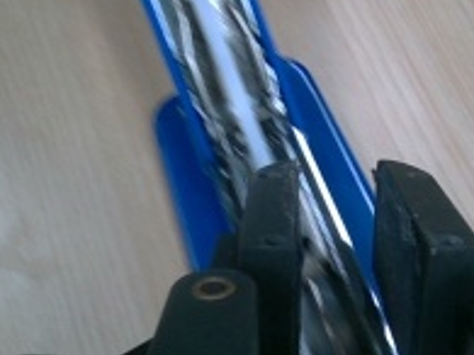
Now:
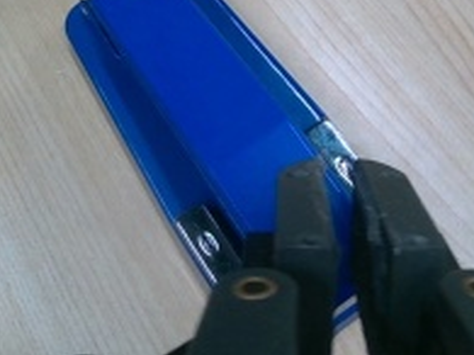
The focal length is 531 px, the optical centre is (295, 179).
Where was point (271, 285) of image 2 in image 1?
on the gripper
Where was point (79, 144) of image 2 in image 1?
[146, 258]
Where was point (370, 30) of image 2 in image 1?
out of view
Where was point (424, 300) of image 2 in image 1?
on the gripper
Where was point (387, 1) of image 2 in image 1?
out of view
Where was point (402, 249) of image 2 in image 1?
on the gripper
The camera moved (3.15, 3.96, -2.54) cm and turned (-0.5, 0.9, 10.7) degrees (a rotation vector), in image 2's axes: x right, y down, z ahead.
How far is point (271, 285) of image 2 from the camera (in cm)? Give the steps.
In image 1: it moves with the camera, so can't triangulate
Depth by eye ≈ 7.3 cm
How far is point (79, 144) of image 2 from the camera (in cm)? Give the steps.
In image 1: (146, 258)
Lens distortion: small
Without the rotation = (146, 258) rotated by (0.5, -0.9, -10.7) degrees = (154, 281)
Disparity in y = 281 - 144 = 137 px
Pixels from centre = 281 - 179 = 102 px
Depth = (focal length · move down - pixels from centre · move ahead) / disparity = (531 · 3.96 - 102 · (-2.54)) / 137 = (2102.76 - (-259.08)) / 137 = 2361.84 / 137 = 17.2 cm
